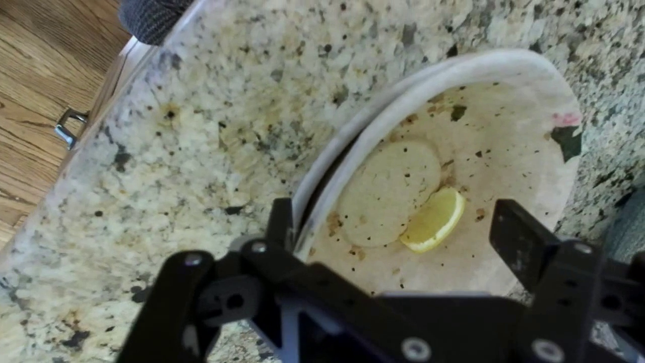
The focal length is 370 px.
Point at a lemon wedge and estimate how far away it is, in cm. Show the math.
Location: (433, 219)
Endpoints: (407, 247), (461, 194)
Size in the image = √((461 − 407)² + (247 − 194)²) = 76 px
True size ≈ 5.6 cm
Depth = focal length × true size ÷ size in the image = 370 × 5.6 ÷ 76 = 27.3 cm
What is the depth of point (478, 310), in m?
0.091
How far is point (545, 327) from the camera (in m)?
0.074
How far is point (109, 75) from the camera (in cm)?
68.7
